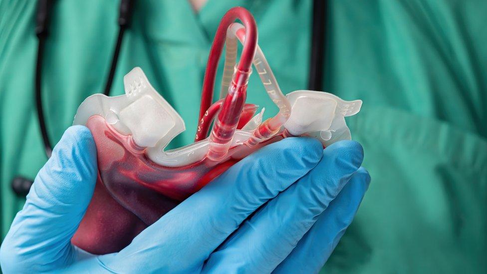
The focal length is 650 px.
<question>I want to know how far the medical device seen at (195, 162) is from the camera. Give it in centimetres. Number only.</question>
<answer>26.9</answer>
